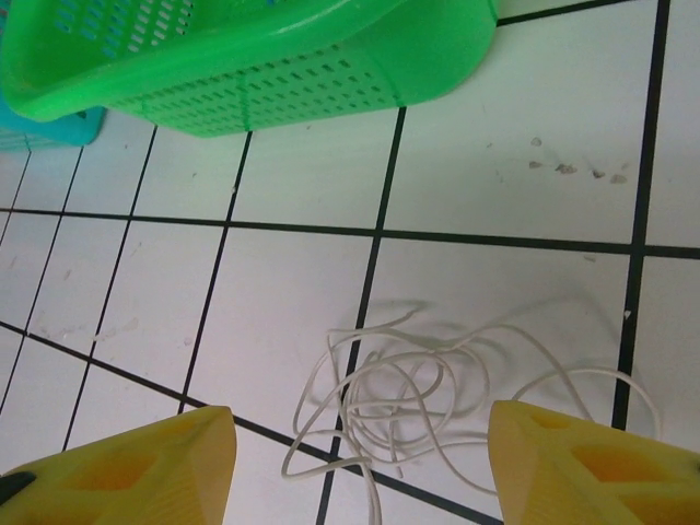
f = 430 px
Q: in the tool frame, how should the end effector translate to align with the teal basket at (73, 130) in inches? No need to be exact. Count left and up as positive. Answer: 9, 1
How much should the claw move across and up or down to aim at the green basket at (205, 68) in inches? No need to be exact. Count left and up as positive. Answer: 2, 3
How far does the camera sit from the green basket at (205, 68) in inches? No need to be exact. Answer: 5
